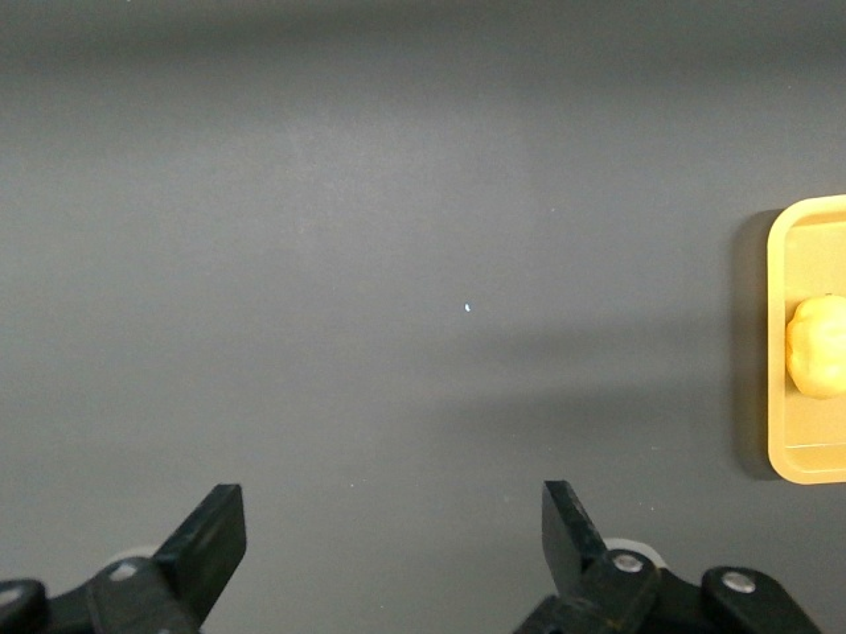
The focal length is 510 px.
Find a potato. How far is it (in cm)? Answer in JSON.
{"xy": [820, 346], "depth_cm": 43.7}
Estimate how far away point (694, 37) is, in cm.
44.3
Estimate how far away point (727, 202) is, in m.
0.463
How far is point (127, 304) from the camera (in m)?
0.509
